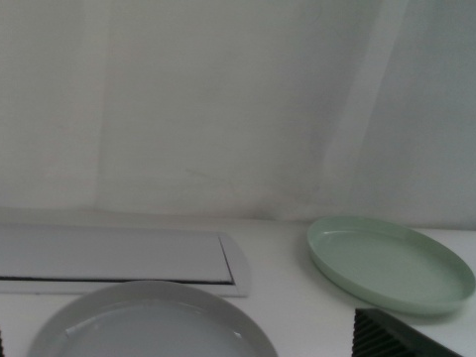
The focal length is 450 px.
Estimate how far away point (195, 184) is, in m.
0.563
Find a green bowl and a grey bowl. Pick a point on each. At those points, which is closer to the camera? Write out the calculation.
Green bowl: pixel (390, 263), depth ≈ 51.5 cm
Grey bowl: pixel (145, 322), depth ≈ 37.7 cm
Comparison: 37.7 < 51.5
Closer to the camera: grey bowl
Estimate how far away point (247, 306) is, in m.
0.414
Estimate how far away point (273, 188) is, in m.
0.584
